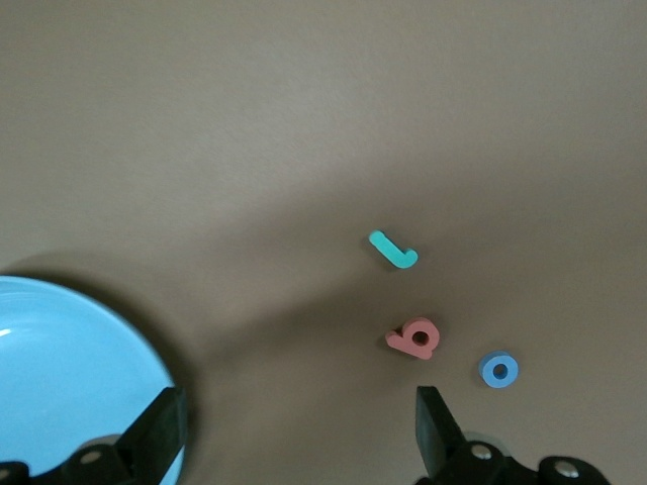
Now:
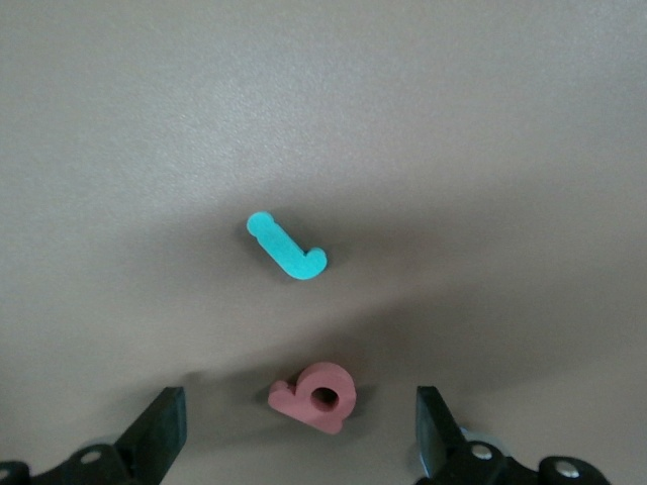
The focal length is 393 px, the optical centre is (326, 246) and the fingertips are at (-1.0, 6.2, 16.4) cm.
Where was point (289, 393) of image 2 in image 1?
[399, 336]
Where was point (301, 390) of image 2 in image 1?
[406, 334]
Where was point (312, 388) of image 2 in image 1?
[413, 333]
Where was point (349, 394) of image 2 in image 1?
[435, 334]
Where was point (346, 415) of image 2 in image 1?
[434, 347]
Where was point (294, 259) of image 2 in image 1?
[399, 256]
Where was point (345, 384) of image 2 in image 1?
[432, 329]
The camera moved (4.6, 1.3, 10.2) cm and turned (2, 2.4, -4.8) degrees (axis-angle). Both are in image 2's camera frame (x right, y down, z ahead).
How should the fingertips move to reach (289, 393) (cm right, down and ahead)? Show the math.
Same point in image 1: (399, 336)
Lens distortion: small
Without the rotation = (399, 336) rotated by (-2, -2.4, 4.8) degrees = (374, 355)
Parallax in x = 374 − 289 = 85 px
Pixels from centre = 374 − 326 = 48 px
Depth = (focal length × move right − pixels from centre × move ahead) ÷ parallax = (393 × 4.6 − 48 × 10.2) ÷ 85 = (1807.8 − 489.6) ÷ 85 = 1318.2 ÷ 85 = 15.5 cm
Right of the camera = (x − centre x) × depth ÷ focal length = (289 − 326) × 15.5 ÷ 393 = -1.5 cm
Down from the camera = (y − centre y) × depth ÷ focal length = (393 − 246) × 15.5 ÷ 393 = 5.8 cm
From the fingertips = (right, down, depth) − fingertips = (-1.5, 5.8, 15.5) − (-1.0, 6.2, 16.4) = (-0.5, -0.4, -0.9) cm
If I closed now, would that point be between the fingertips? yes
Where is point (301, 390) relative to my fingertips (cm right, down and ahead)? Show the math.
Same point in image 1: (406, 334)
Lens distortion: small
Without the rotation = (406, 334) rotated by (-2, -2.4, 4.8) degrees = (381, 354)
Parallax in x = 381 − 301 = 80 px
Pixels from centre = 381 − 326 = 55 px
Depth = (focal length × move right − pixels from centre × move ahead) ÷ parallax = (393 × 4.6 − 55 × 10.2) ÷ 80 = (1807.8 − 561) ÷ 80 = 1246.8 ÷ 80 = 15.6 cm
Right of the camera = (x − centre x) × depth ÷ focal length = (301 − 326) × 15.6 ÷ 393 = -1.0 cm
Down from the camera = (y − centre y) × depth ÷ focal length = (390 − 246) × 15.6 ÷ 393 = 5.7 cm
From the fingertips = (right, down, depth) − fingertips = (-1.0, 5.7, 15.6) − (-1.0, 6.2, 16.4) = (0.0, -0.5, -0.8) cm
If I closed now, would that point be between the fingertips? yes
